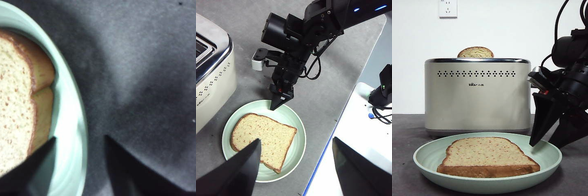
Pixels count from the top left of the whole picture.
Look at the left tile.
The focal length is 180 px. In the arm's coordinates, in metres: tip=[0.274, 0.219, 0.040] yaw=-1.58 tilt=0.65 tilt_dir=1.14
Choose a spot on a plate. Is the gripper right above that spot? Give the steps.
Plate: at (73, 123)
Spot straight below the gripper: (91, 136)
Gap right in the image ≈ -0.012 m
Gap up in the image ≈ 0.010 m
Image right, in the arm's axes = (cos(yaw), sin(yaw)) = (cos(-1.58), sin(-1.58)) = (-0.009, -1.000)
Image up, in the arm's axes = (-sin(yaw), cos(yaw)) = (1.000, -0.009)
Move = gap right × image right + gap up × image up = -0.012 × (-0.009, -1.000) + 0.010 × (1.000, -0.009) = (0.010, 0.012) m
New position = tip + move = (0.274, 0.219) + (0.010, 0.012) = (0.284, 0.231) m
Distance to move = √(0.010² + 0.012²) = 0.016 m
Lined up (within 0.02 m)? 0.016 < 0.02, so yes
